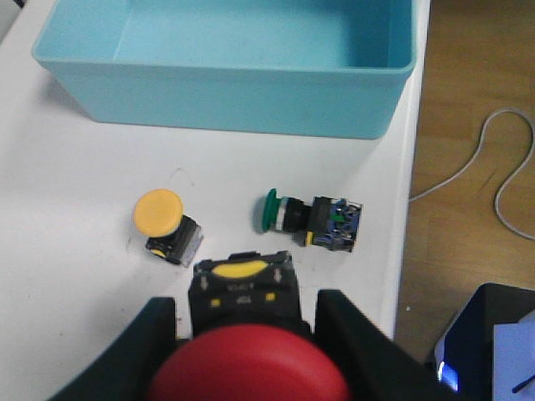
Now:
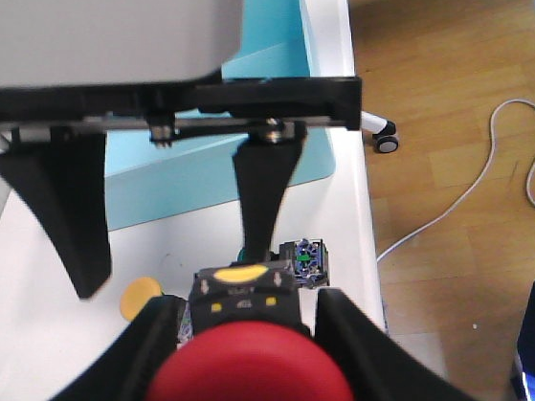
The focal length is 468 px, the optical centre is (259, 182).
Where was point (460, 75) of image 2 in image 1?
[471, 69]
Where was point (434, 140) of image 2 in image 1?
[426, 124]
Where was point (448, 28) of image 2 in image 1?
[475, 17]
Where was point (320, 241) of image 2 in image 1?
[359, 206]
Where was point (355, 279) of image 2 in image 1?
[379, 256]
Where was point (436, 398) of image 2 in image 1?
on the gripper
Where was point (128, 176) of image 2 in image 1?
[169, 72]
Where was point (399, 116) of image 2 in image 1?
hidden
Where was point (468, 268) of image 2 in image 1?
[419, 254]
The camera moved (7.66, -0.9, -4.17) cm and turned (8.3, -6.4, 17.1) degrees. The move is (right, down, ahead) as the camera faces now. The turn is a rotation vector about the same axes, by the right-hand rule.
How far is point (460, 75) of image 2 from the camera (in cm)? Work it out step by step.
In image 1: (471, 69)
Lens distortion: small
Without the rotation = (471, 69) rotated by (-8.3, 6.4, -17.1) degrees = (494, 68)
Disparity in x = 494 − 460 = 34 px
Pixels from centre = 494 − 259 = 235 px
Depth = (focal length × move right − pixels from centre × move ahead) / disparity = (468 × 7.66 − 235 × (-4.17)) / 34 = (3584.88 − (-979.95)) / 34 = 4564.83 / 34 = 134.3 cm
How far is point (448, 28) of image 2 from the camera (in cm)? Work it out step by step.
In image 1: (475, 17)
Lens distortion: small
Without the rotation = (475, 17) rotated by (-8.3, 6.4, -17.1) degrees = (479, 20)
Disparity in x = 479 − 448 = 31 px
Pixels from centre = 479 − 259 = 220 px
Depth = (focal length × move right − pixels from centre × move ahead) / disparity = (468 × 7.66 − 220 × (-4.17)) / 31 = (3584.88 − (-917.4)) / 31 = 4502.28 / 31 = 145.2 cm
